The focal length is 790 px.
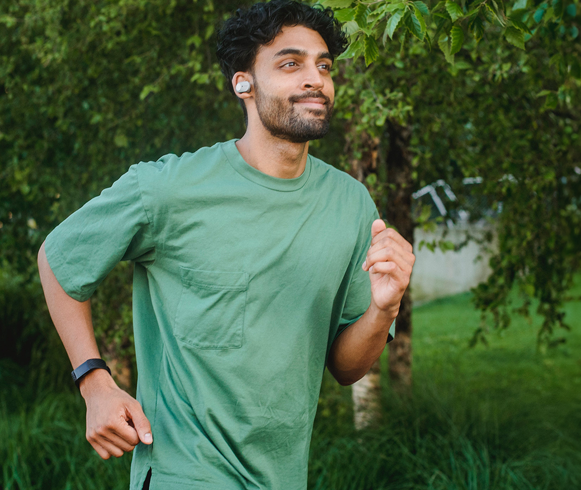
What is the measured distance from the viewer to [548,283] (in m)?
4.94

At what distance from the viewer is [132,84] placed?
4.92 meters

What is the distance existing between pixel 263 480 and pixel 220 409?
9.2 inches

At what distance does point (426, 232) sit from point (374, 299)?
2488 millimetres

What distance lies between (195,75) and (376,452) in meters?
2.35

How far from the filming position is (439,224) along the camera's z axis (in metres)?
6.84

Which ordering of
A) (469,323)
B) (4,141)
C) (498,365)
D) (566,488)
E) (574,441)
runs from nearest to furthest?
(566,488) < (574,441) < (4,141) < (498,365) < (469,323)

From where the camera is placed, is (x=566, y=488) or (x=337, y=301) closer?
(x=337, y=301)

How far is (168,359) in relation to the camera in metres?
2.19

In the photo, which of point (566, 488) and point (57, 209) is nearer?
point (566, 488)

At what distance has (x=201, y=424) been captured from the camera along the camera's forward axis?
2.10m

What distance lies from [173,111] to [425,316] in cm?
915

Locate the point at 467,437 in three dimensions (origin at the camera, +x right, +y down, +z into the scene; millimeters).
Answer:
(1062, 1154, 4764)

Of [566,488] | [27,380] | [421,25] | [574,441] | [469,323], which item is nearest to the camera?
[421,25]

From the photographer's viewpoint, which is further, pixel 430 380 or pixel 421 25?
pixel 430 380

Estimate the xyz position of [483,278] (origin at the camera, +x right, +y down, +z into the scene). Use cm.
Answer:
(330, 57, 1356)

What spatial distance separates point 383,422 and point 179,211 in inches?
127

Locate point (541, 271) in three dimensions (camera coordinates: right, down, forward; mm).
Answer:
(1540, 159, 4872)

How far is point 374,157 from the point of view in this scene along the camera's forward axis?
16.3ft

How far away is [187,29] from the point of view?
5.15 m

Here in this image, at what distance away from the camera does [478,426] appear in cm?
479

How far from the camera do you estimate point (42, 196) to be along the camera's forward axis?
558cm

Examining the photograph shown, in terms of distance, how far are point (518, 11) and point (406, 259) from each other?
1.29 m
